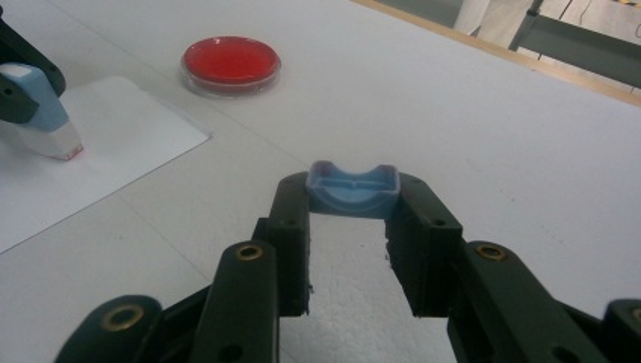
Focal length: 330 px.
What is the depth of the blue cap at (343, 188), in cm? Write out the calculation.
Actual size ≈ 2.7 cm
Opposite edges: (305, 186), (399, 193)
Apparent size = √((399 - 305)² + (193 - 186)²) = 94 px
Distance = focal length · actual size / apparent size = 330 · 2.7 / 94 = 9.5 cm
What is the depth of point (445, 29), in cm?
46.8
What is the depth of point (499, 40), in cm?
211.1
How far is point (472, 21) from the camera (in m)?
1.770
